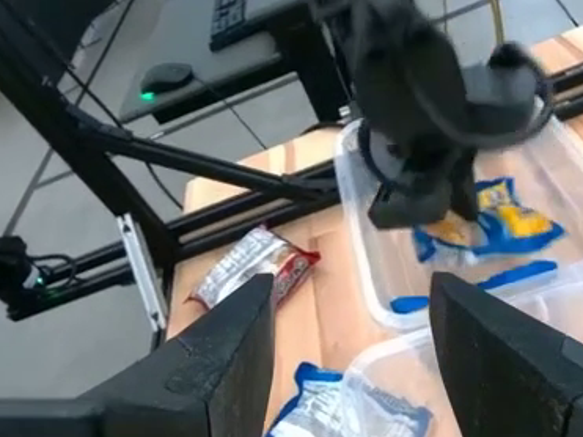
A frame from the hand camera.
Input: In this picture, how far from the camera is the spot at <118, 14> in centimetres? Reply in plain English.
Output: About 501 cm from the camera.
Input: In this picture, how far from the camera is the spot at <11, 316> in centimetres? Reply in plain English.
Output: About 78 cm from the camera.
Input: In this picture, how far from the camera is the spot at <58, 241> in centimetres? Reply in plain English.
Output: About 264 cm from the camera.
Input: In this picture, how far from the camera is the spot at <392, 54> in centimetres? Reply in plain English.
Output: About 27 cm from the camera.
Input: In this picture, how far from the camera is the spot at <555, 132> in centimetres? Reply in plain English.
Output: About 41 cm from the camera.
